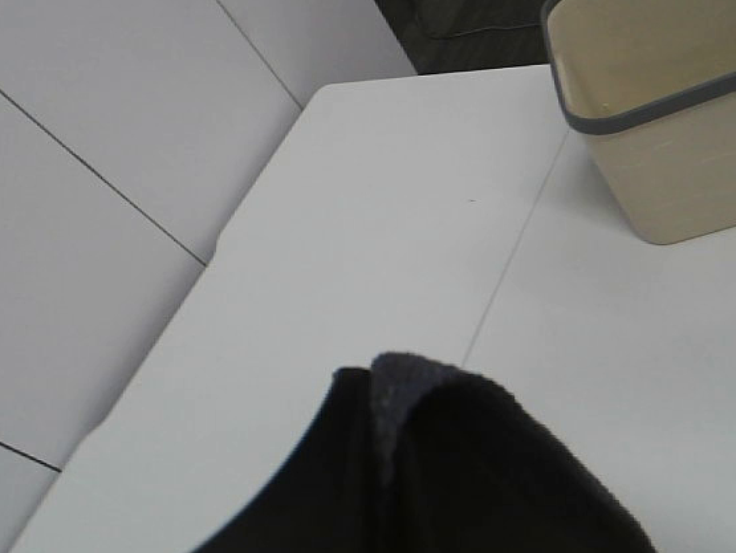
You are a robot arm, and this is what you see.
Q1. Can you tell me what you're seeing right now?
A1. I see a white surface with a beige, grey-rimmed bin at the top right, a blurry piece of dark fabric close up at the bottom, and pale panels with dark seams on the left.

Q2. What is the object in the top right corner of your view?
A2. A beige bin with a grey rim

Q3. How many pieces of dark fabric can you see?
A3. One

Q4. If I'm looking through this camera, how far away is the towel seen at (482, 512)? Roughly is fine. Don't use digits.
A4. Seven centimetres

